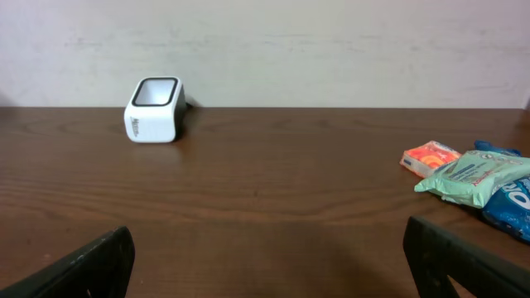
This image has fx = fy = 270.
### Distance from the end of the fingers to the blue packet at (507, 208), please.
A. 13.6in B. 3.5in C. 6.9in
A. 13.6in

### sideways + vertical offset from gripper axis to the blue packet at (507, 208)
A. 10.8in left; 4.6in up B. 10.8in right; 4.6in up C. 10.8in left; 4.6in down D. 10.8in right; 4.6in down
D. 10.8in right; 4.6in down

